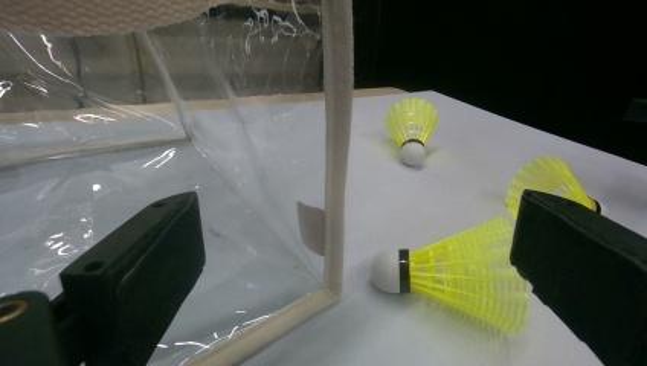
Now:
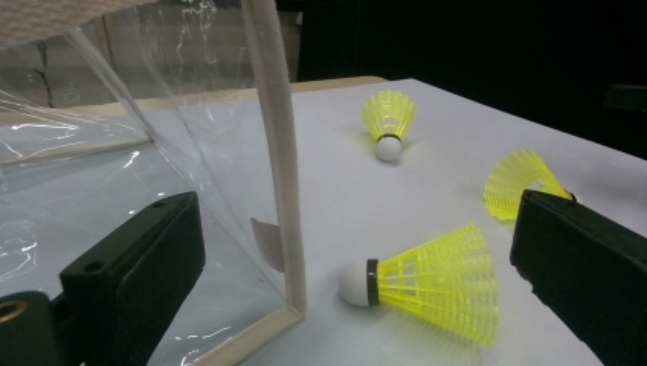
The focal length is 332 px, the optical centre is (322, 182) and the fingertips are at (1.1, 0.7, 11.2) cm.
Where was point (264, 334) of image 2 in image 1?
[300, 314]
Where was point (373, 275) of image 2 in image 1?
[405, 263]
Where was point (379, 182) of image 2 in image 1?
[403, 184]
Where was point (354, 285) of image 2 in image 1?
[387, 273]
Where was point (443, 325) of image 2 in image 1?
[472, 312]
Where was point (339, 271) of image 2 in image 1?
[371, 260]
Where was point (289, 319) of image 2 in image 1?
[324, 301]
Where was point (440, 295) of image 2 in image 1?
[470, 281]
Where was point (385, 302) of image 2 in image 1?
[416, 290]
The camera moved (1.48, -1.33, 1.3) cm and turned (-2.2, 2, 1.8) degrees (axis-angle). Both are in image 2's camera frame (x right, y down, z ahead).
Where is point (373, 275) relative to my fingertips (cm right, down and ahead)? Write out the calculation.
In image 1: (405, 263)
Lens distortion: small
Without the rotation = (405, 263) rotated by (2.2, -2, -1.8) degrees = (394, 247)
Disparity in y = 247 − 275 = -28 px
Pixels from centre = 247 − 182 = 65 px
Depth = (focal length × move down − pixels from centre × move ahead) ÷ disparity = (332 × (-1.33) − 65 × 1.3) ÷ (-28) = (-441.56 − 84.5) ÷ (-28) = -526.06 ÷ (-28) = 18.8 cm
Right of the camera = (x − centre x) × depth ÷ focal length = (373 − 322) × 18.8 ÷ 332 = 2.9 cm
Down from the camera = (y − centre y) × depth ÷ focal length = (275 − 182) × 18.8 ÷ 332 = 5.3 cm
Offset = (right, down, depth) − fingertips = (2.9, 5.3, 18.8) − (1.1, 0.7, 11.2) = (1.8, 4.6, 7.6) cm
Between the fingers? no
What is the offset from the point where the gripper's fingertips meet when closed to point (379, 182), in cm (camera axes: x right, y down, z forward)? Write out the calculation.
In image 1: (403, 184)
Lens distortion: small
Without the rotation = (403, 184) rotated by (2.2, -2, -1.8) degrees = (391, 169)
Disparity in y = 169 − 182 = -13 px
Pixels from centre = 169 − 182 = -13 px
Depth = (focal length × move down − pixels from centre × move ahead) ÷ disparity = (332 × (-1.33) − (-13) × 1.3) ÷ (-13) = (-441.56 − (-16.9)) ÷ (-13) = -424.66 ÷ (-13) = 32.7 cm
Right of the camera = (x − centre x) × depth ÷ focal length = (379 − 322) × 32.7 ÷ 332 = 5.6 cm
Down from the camera = (y − centre y) × depth ÷ focal length = (182 − 182) × 32.7 ÷ 332 = 0.0 cm
Offset = (right, down, depth) − fingertips = (5.6, 0.0, 32.7) − (1.1, 0.7, 11.2) = (4.5, -0.7, 21.5) cm
Between the fingers? no
